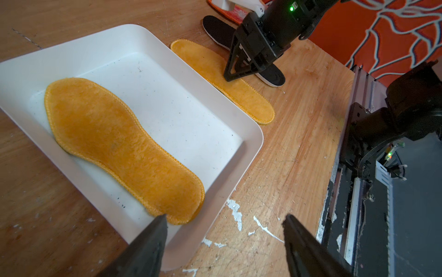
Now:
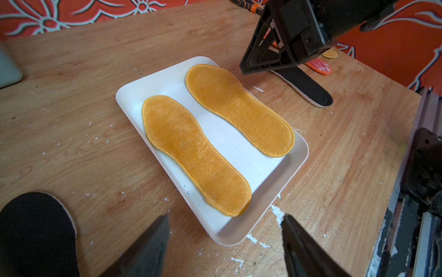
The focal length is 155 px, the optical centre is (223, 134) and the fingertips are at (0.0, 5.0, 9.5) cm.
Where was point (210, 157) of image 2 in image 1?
[152, 156]
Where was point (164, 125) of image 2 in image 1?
[83, 121]
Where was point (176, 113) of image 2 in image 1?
[100, 103]
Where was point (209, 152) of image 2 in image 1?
[151, 151]
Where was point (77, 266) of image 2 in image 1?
out of view
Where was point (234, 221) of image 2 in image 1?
[185, 229]
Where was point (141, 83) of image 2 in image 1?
[39, 60]
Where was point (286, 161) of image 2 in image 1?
[242, 150]
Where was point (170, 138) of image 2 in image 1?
[93, 138]
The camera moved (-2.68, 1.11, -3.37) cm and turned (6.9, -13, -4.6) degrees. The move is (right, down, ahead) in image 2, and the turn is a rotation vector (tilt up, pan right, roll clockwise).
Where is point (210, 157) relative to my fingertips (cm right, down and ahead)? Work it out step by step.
Match in image 1: (152, 156)
Lens distortion: small
Without the rotation = (152, 156) rotated by (-6.9, 13, 4.6) degrees = (188, 169)
Disparity in x = 188 - 210 = -22 px
Pixels from centre = 188 - 223 = -35 px
Depth = (focal length · move right - pixels from centre · move ahead) / disparity = (155 · (-2.68) - (-35) · (-3.37)) / (-22) = (-415.4 - 117.95) / (-22) = -533.35 / (-22) = 24.2 cm
Right of the camera ≈ -2.0 cm
Down from the camera ≈ 3.4 cm
From the fingertips = (right, down, depth) - fingertips = (-2.0, 3.4, 24.2) - (0.0, 5.0, 9.5) = (-2.0, -1.6, 14.7) cm
Would the fingertips close on that exact spot? no
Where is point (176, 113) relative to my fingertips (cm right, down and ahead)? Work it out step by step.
Match in image 1: (100, 103)
Lens distortion: small
Without the rotation = (100, 103) rotated by (-6.9, 13, 4.6) degrees = (152, 118)
Disparity in x = 152 - 176 = -24 px
Pixels from centre = 152 - 223 = -71 px
Depth = (focal length · move right - pixels from centre · move ahead) / disparity = (155 · (-2.68) - (-71) · (-3.37)) / (-24) = (-415.4 - 239.27) / (-24) = -654.67 / (-24) = 27.3 cm
Right of the camera ≈ -8.2 cm
Down from the camera ≈ -3.3 cm
From the fingertips = (right, down, depth) - fingertips = (-8.2, -3.3, 27.3) - (0.0, 5.0, 9.5) = (-8.2, -8.3, 17.8) cm
Would the fingertips close on that exact spot? no
